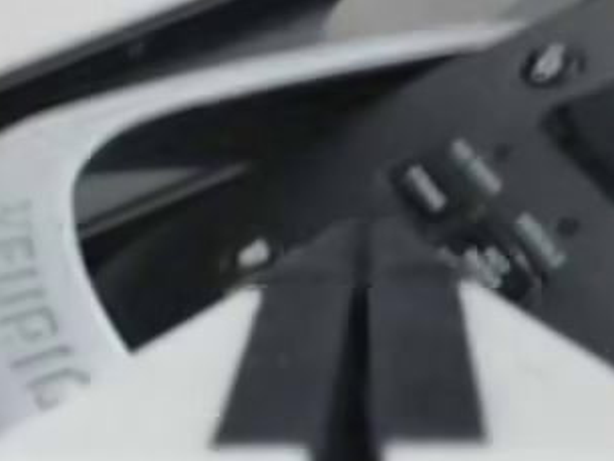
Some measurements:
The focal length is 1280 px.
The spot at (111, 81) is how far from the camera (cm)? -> 76.7 cm
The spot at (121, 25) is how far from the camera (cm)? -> 77.3 cm
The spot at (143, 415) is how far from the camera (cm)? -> 7.8 cm
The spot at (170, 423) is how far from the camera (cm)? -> 7.6 cm
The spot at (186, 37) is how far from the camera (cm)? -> 77.7 cm
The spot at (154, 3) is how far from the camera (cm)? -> 79.9 cm
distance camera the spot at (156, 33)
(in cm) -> 77.0 cm
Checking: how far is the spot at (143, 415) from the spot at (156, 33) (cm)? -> 70.8 cm
